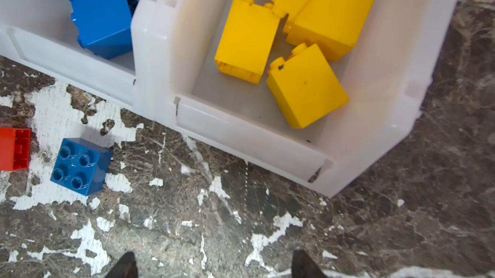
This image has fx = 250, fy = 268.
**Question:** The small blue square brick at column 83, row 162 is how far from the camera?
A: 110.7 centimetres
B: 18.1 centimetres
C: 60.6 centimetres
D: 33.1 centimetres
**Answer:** B

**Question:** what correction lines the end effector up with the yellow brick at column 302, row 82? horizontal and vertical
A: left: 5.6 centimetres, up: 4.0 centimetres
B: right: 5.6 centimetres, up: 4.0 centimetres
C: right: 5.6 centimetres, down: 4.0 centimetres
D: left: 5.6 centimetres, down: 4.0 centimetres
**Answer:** B

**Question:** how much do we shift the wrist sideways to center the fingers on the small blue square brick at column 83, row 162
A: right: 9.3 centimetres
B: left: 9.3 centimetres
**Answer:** B

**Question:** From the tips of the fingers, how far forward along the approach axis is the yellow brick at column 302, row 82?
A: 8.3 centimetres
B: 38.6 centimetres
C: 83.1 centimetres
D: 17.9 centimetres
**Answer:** A

